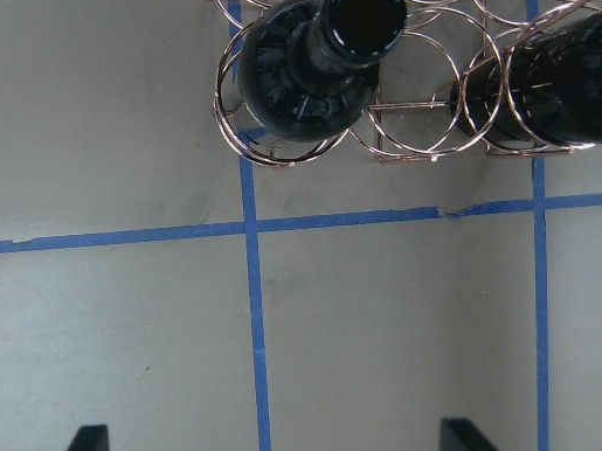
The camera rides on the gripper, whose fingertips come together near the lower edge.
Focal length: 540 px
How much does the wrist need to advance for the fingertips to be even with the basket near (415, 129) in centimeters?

28.4

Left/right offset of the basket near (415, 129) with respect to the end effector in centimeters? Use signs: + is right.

+13.5

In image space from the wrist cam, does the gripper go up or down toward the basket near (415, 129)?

up

